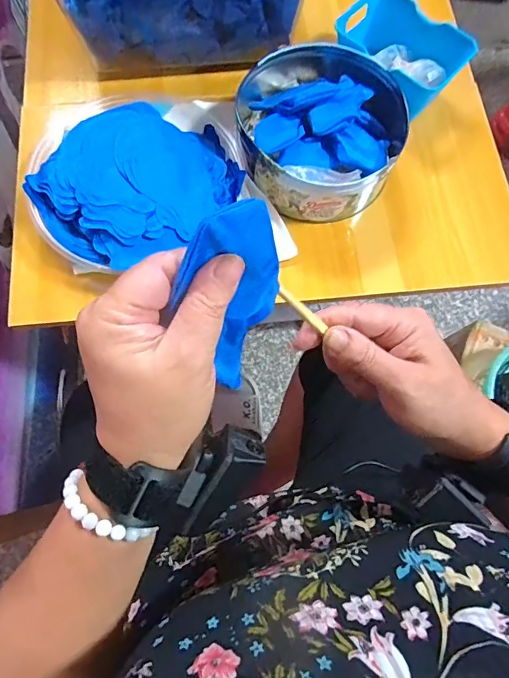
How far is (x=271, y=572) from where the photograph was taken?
23.8 cm

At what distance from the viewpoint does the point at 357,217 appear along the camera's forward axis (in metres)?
0.519

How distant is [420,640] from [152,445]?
0.152 meters

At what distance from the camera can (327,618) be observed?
211 mm

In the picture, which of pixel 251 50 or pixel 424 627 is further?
pixel 251 50

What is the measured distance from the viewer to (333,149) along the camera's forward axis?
48.8 cm

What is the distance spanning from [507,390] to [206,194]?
23.49 inches

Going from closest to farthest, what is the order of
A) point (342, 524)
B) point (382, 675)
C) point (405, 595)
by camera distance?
point (382, 675) < point (405, 595) < point (342, 524)

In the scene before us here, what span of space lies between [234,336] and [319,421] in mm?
353

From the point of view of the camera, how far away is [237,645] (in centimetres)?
19.7

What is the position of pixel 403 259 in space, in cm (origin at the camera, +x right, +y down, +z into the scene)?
(17.5, -9.4, 50.7)

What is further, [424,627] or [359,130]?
[359,130]

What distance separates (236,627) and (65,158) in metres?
0.457

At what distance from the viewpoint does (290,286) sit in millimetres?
485

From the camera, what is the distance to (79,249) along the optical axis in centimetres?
45.8

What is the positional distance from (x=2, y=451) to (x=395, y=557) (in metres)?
0.548

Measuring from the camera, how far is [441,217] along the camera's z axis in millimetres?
522

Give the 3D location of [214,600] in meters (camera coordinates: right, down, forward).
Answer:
(-0.021, 0.138, 0.226)

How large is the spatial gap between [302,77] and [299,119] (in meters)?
0.092

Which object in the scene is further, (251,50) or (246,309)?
(251,50)

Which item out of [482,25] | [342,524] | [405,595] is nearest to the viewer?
[405,595]

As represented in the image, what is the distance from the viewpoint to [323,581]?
23.1 centimetres

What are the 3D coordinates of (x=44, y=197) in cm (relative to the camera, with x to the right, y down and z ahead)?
(-22.6, -15.3, 46.4)
